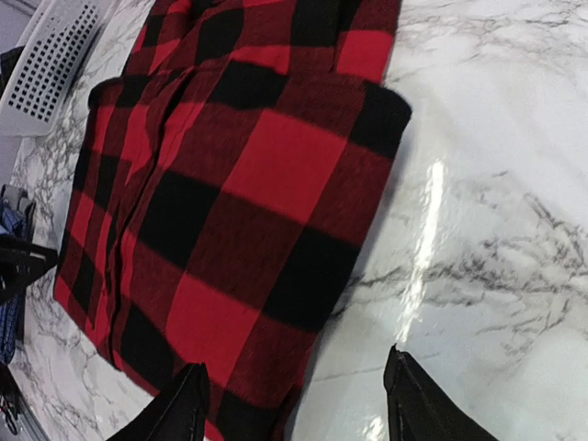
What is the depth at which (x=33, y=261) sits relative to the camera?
0.707 ft

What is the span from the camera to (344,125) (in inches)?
4.90

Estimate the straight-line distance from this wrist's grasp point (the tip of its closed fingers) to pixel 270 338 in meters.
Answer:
0.032

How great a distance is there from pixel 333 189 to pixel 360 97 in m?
0.041

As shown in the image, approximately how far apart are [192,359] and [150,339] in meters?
0.035

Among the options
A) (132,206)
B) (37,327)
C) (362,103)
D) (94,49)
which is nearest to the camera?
(362,103)

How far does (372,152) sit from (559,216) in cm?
9.2

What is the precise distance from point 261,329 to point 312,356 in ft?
0.124

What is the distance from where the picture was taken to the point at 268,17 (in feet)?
0.574

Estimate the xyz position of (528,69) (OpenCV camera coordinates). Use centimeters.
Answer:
(12.6, -7.8, 11.8)

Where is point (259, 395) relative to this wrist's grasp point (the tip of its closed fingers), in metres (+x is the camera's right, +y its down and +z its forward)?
(-0.013, 0.026, 0.030)

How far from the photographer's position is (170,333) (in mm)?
143

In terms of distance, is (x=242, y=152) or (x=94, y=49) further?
(x=94, y=49)

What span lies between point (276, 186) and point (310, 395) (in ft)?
0.339

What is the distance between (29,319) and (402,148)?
483mm

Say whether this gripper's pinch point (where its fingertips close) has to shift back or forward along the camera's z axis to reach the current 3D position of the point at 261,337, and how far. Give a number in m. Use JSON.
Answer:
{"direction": "forward", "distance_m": 0.031}

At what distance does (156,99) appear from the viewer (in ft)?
0.578

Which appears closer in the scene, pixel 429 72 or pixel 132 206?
pixel 429 72

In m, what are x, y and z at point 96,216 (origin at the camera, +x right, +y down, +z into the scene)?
(-0.145, -0.002, 0.212)

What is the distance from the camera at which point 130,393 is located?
201 millimetres

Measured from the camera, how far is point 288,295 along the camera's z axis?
0.407 feet

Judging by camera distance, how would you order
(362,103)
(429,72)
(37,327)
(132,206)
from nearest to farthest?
(362,103), (429,72), (132,206), (37,327)

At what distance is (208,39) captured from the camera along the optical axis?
0.194 m

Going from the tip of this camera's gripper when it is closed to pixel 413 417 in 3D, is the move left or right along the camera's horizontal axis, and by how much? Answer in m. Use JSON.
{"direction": "right", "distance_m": 0.035}

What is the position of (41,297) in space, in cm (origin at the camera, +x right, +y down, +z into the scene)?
(-30.8, 9.9, 30.8)

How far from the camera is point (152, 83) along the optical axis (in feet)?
0.623
